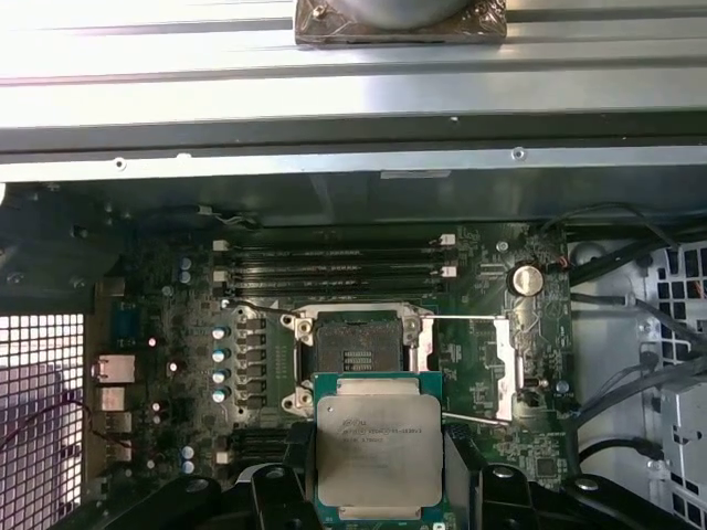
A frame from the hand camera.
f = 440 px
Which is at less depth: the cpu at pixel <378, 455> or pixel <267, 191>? It's the cpu at pixel <378, 455>.
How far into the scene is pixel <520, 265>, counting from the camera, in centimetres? I'd say 29.1 centimetres.
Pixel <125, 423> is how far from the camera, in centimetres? Roughly 27.7 centimetres.
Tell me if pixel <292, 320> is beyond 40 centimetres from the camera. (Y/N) N
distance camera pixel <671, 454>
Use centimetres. It's roughly 21.1 centimetres from the lens.
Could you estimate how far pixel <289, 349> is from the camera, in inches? Looks like 11.5 inches.
